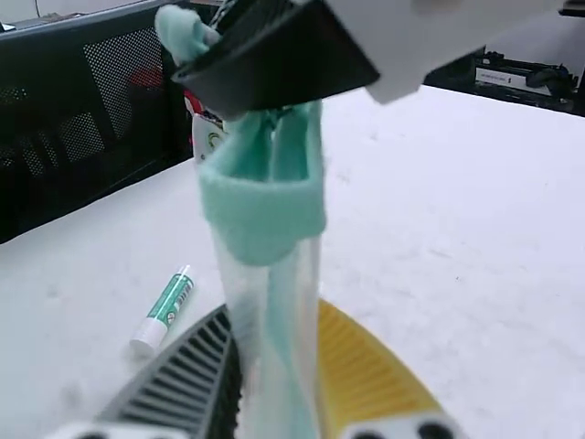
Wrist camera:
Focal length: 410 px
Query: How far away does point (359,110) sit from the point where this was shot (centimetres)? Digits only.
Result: 62.0
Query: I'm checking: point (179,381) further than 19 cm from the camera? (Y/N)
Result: N
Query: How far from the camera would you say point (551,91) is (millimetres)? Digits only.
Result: 1742
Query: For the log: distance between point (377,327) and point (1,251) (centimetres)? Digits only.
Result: 38.9
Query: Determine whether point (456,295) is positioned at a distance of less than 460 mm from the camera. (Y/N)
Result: Y
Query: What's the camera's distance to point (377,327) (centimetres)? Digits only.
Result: 30.7
